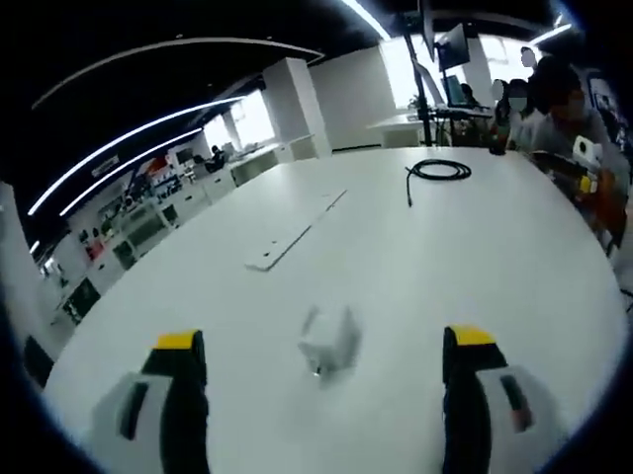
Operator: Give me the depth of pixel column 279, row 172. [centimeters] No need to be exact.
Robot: Approximately 91 centimeters
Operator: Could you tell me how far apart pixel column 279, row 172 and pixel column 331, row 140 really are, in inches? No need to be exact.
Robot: Approximately 187 inches
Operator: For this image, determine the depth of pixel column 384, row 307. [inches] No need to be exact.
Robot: Approximately 8 inches
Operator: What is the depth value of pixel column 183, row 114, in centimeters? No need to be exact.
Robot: Approximately 373 centimeters
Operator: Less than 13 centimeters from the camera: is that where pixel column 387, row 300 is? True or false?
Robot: False
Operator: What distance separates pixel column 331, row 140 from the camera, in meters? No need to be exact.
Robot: Approximately 5.08 meters
